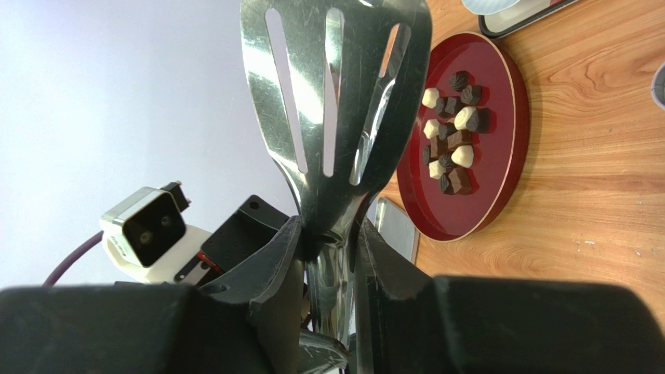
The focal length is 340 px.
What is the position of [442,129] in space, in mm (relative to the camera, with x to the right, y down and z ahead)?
(174, -86, 507)

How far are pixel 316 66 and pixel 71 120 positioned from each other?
2.536ft

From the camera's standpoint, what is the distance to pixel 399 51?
93 mm

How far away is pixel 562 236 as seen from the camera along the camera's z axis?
327mm

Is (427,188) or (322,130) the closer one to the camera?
(322,130)

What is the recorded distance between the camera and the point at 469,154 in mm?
457

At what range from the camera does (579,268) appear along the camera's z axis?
0.31 metres

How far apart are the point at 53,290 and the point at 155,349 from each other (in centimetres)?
1.2

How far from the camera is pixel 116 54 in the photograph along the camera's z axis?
685 mm

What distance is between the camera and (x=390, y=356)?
0.06 metres

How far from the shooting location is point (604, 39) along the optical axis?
0.29 meters

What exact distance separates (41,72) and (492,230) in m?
0.85

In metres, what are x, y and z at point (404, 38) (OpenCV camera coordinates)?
(0.021, -0.040, 0.091)

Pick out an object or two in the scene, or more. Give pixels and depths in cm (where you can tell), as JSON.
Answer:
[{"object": "chocolate", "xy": [451, 140], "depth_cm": 48.2}, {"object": "red plate", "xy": [495, 178]}]

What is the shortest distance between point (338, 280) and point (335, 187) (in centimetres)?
4.4

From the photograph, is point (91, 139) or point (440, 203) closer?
point (440, 203)

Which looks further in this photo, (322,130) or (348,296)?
(348,296)

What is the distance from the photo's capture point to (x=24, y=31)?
0.64 m
